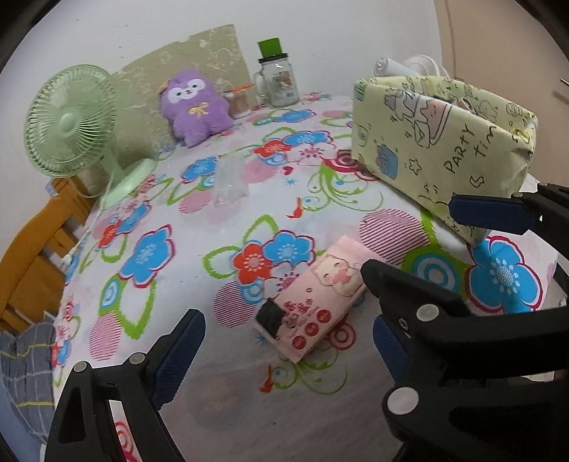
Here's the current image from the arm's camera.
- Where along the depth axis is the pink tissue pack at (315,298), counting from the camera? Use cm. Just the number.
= 13.5
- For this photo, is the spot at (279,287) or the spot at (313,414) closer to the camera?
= spot at (313,414)
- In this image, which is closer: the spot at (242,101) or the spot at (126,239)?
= spot at (126,239)
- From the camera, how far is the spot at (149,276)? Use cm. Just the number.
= 20.0
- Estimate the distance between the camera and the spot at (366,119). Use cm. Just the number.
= 18.0
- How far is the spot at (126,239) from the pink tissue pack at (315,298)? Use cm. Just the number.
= 27.7
